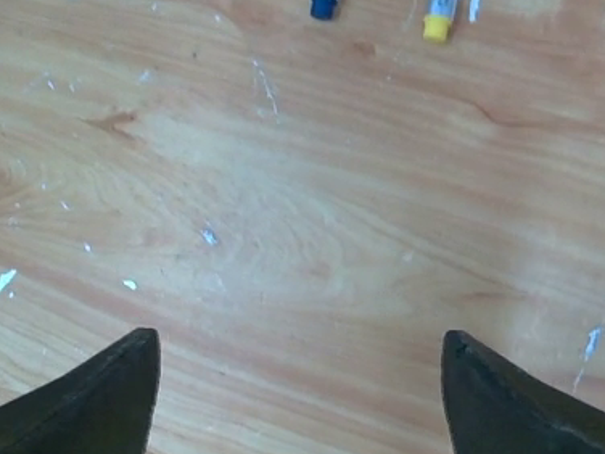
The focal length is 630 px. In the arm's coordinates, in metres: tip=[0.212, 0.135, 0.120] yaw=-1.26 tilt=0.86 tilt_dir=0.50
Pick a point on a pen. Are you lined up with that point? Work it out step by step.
Pen: at (440, 20)
Going straight down, the gripper lands at: (343, 303)
Offset right in the picture ≈ 0.038 m
Offset up in the picture ≈ 0.108 m
Picture right, in the arm's axes = (cos(yaw), sin(yaw)) = (cos(-1.26), sin(-1.26)) = (0.306, -0.952)
Picture up, in the arm's axes = (-sin(yaw), cos(yaw)) = (0.952, 0.306)
Move = offset right × picture right + offset up × picture up = 0.038 × (0.306, -0.952) + 0.108 × (0.952, 0.306) = (0.114, -0.003) m
New position = tip + move = (0.212, 0.135) + (0.114, -0.003) = (0.326, 0.132) m
Distance to move = √(0.114² + (-0.003)²) = 0.114 m
Lined up (within 0.02 m)? 0.114 ≥ 0.02, so no
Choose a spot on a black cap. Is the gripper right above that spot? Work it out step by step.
Black cap: at (325, 4)
Going straight down, the gripper lands at: (343, 303)
Offset right in the picture ≈ -0.006 m
Offset up in the picture ≈ 0.118 m
Picture right, in the arm's axes = (cos(yaw), sin(yaw)) = (cos(-1.26), sin(-1.26)) = (0.306, -0.952)
Picture up, in the arm's axes = (-sin(yaw), cos(yaw)) = (0.952, 0.306)
Move = offset right × picture right + offset up × picture up = -0.006 × (0.306, -0.952) + 0.118 × (0.952, 0.306) = (0.110, 0.042) m
New position = tip + move = (0.212, 0.135) + (0.110, 0.042) = (0.322, 0.177) m
Distance to move = √(0.110² + 0.042²) = 0.118 m
Lined up (within 0.02 m)? 0.118 ≥ 0.02, so no
